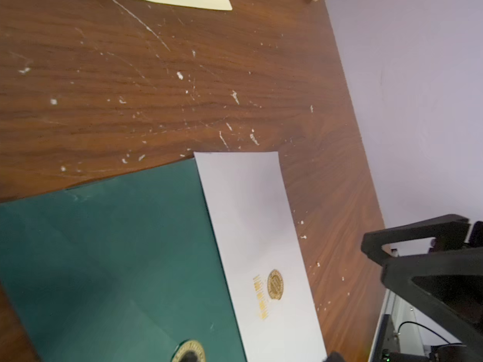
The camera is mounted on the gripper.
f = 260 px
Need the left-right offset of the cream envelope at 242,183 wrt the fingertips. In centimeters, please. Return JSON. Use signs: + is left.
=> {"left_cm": 1.4}
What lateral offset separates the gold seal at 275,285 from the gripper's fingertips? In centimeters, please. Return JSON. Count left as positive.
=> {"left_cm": -1.4}
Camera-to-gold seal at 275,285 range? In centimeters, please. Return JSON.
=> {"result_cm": 22.6}
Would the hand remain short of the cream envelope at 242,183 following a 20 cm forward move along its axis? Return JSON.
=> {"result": false}
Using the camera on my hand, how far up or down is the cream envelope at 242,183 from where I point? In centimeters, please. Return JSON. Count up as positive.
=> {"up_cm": 1.1}
